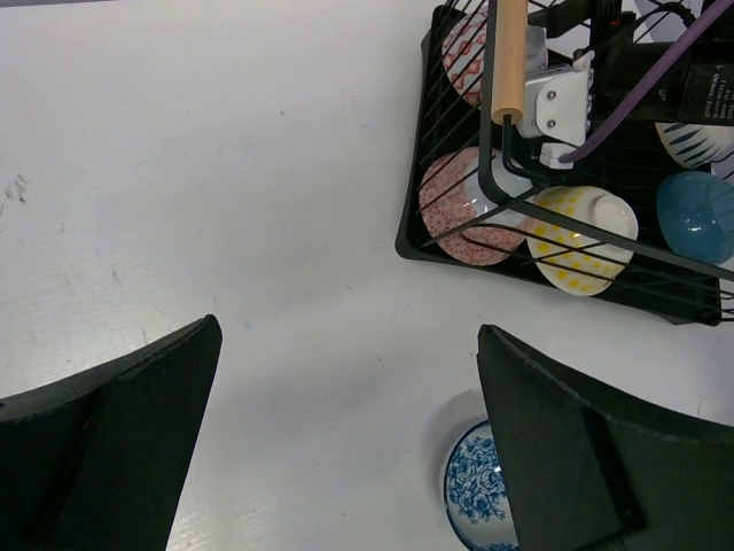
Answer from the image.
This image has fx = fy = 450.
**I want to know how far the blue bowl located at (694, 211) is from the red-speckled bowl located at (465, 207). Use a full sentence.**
The distance from the blue bowl located at (694, 211) to the red-speckled bowl located at (465, 207) is 0.288 m.

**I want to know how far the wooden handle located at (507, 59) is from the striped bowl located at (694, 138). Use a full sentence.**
The distance from the wooden handle located at (507, 59) to the striped bowl located at (694, 138) is 0.383 m.

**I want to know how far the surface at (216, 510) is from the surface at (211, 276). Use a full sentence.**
The distance from the surface at (216, 510) to the surface at (211, 276) is 0.200 m.

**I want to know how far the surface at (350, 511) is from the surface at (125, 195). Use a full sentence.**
The distance from the surface at (350, 511) to the surface at (125, 195) is 0.349 m.

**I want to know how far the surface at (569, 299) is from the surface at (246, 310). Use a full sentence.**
The distance from the surface at (569, 299) to the surface at (246, 310) is 0.369 m.

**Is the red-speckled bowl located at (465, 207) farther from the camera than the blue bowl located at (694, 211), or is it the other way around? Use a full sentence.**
Comparing how far the red-speckled bowl located at (465, 207) and the blue bowl located at (694, 211) are from the camera, the farther is the blue bowl.

